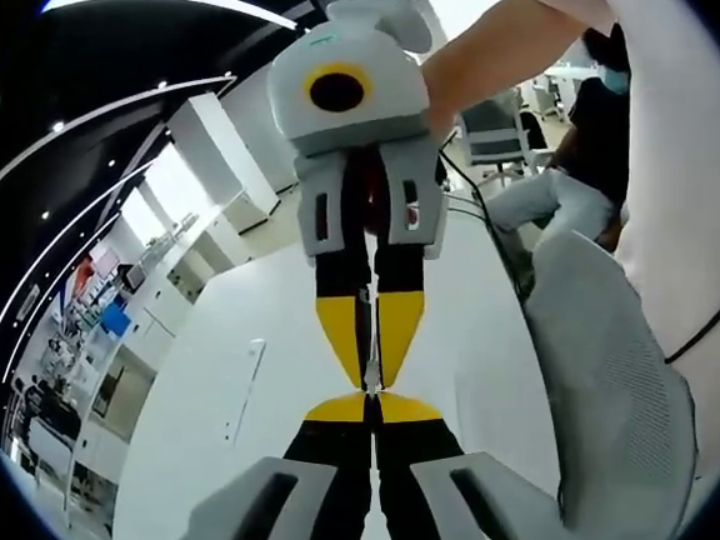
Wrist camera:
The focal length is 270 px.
Tell me: the spot at pixel x=238, y=383 or the spot at pixel x=320, y=164, which is nearer the camera?
The spot at pixel x=320, y=164
In this photo, does the spot at pixel x=259, y=125 lie less than 300 inches from the point the shot was taken from? Answer yes or no.
Yes
The flat narrow plate at x=243, y=388 from the spot at pixel x=529, y=155, distance? Roughly is fine. Write "NOT_FOUND" for anything that's not in the picture.
55 inches
